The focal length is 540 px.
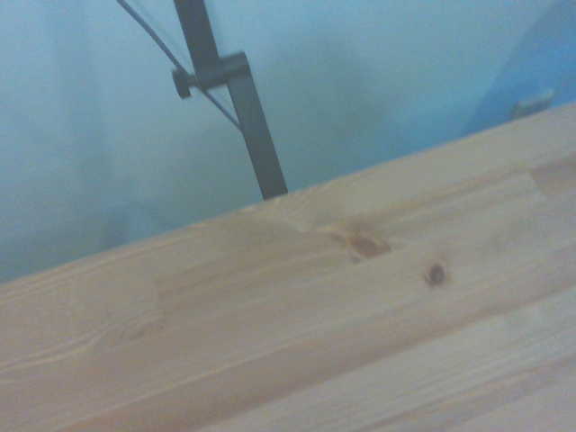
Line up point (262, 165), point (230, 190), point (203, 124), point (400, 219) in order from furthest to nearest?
point (230, 190) → point (203, 124) → point (262, 165) → point (400, 219)

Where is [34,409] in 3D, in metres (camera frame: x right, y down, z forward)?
(-0.182, 0.135, 0.398)

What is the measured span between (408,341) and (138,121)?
20.24 inches

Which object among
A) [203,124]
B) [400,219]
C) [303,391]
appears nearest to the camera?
[303,391]

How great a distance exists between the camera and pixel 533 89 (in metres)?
1.037

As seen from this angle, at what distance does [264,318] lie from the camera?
42.6 centimetres

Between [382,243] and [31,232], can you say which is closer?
[382,243]

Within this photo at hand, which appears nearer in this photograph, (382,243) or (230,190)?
(382,243)

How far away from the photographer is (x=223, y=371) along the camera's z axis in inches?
16.00

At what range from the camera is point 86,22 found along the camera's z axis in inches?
24.43

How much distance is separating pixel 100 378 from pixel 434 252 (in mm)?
278

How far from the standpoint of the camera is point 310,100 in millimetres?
849

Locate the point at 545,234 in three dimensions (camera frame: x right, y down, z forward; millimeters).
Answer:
(213, 10, 449)

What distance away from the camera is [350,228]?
1.517ft

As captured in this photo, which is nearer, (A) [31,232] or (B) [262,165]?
(B) [262,165]

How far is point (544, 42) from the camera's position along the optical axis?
3.075 ft

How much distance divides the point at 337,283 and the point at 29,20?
0.447 meters

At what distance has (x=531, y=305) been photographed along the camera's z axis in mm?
423

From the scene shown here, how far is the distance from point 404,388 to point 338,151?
2.072ft

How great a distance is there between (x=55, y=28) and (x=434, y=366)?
53.2cm

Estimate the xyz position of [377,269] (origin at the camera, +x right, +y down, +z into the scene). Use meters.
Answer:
(0.075, 0.038, 0.443)

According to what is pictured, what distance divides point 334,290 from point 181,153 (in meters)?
0.480

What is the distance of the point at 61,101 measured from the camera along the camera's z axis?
69.3 cm
